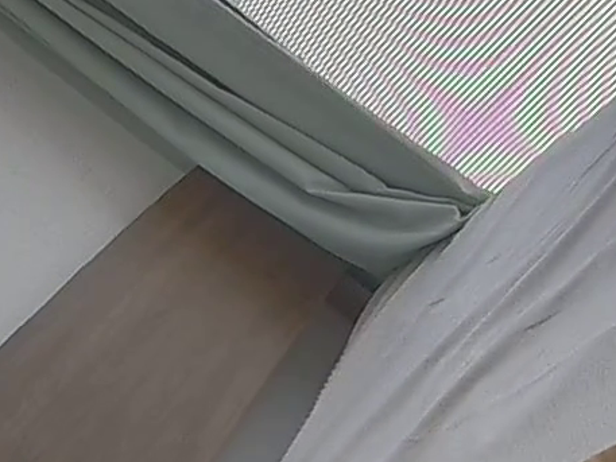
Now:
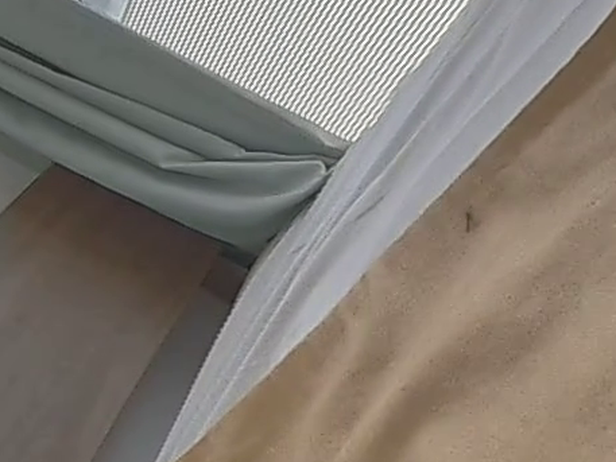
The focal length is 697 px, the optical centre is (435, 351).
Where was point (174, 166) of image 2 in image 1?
[318, 191]
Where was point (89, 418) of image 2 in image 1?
[213, 416]
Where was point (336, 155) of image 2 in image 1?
[471, 204]
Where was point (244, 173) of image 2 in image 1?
[382, 207]
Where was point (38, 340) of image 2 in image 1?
[173, 336]
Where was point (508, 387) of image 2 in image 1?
out of view
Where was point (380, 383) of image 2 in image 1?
out of view
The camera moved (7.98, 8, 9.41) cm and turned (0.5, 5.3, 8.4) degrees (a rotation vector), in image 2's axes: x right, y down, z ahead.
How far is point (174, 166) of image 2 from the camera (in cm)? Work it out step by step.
Same point in image 1: (318, 191)
Lens distortion: too large to triangulate
Depth by eye ≈ 115.8 cm
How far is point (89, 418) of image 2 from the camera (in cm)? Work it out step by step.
Same point in image 1: (213, 416)
Lens distortion: too large to triangulate
Depth by eye ≈ 103.2 cm
